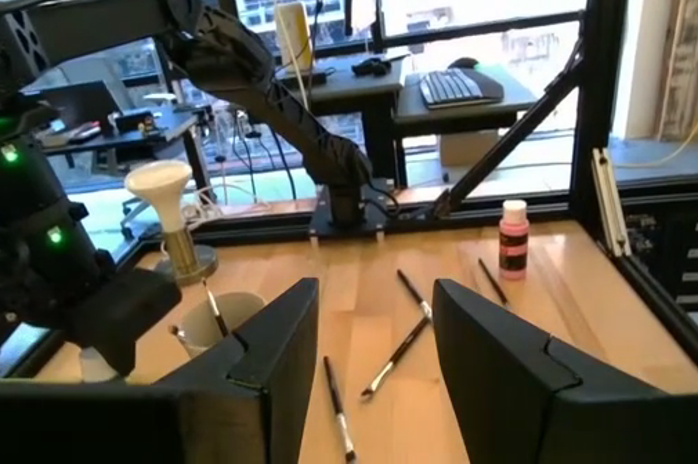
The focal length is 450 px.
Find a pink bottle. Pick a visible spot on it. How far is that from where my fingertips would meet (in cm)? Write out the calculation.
Where the fingertips would meet: pixel (374, 298), depth ≈ 11.0 cm
Pink bottle: pixel (514, 223), depth ≈ 53.8 cm
Ahead = object depth − fingertip depth = 53.8 − 11.0 = 42.8 cm
Right of the fingertips ≈ 20.9 cm
Down from the fingertips ≈ -1.5 cm
Straight-line distance = √(ahead² + right² + down²) = √(42.8² + 20.9² + (-1.5)²) = 47.7 cm
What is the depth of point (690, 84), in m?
2.94
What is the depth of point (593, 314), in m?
0.49
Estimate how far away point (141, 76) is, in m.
3.38
